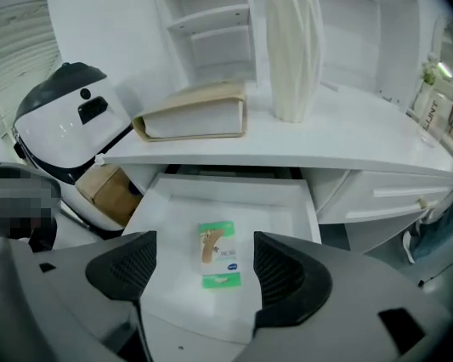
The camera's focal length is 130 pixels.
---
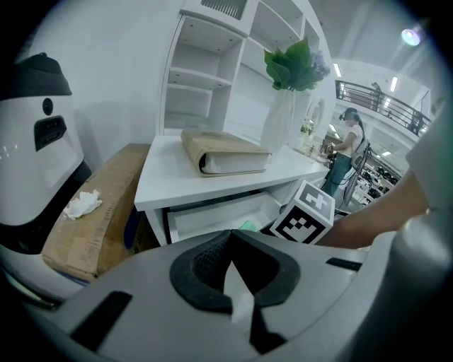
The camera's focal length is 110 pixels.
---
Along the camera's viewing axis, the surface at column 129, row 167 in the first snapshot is 22.2 cm out.
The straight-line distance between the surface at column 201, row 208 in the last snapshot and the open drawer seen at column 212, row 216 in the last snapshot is 4.6 cm.
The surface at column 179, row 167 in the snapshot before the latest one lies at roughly 41.2 cm from the camera.
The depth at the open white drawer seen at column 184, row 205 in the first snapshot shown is 32.4 cm.
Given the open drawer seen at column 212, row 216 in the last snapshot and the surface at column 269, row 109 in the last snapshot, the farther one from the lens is the surface at column 269, row 109 in the last snapshot.
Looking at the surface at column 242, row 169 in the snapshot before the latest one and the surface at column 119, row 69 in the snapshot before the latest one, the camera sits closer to the surface at column 242, row 169 in the snapshot before the latest one.
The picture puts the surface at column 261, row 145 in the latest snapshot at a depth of 29.5 cm.
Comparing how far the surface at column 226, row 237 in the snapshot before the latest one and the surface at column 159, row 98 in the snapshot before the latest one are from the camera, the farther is the surface at column 159, row 98 in the snapshot before the latest one.
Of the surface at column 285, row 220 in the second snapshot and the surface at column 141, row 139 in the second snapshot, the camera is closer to the surface at column 285, row 220 in the second snapshot.
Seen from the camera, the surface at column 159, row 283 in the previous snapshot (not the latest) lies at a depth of 20.4 cm.
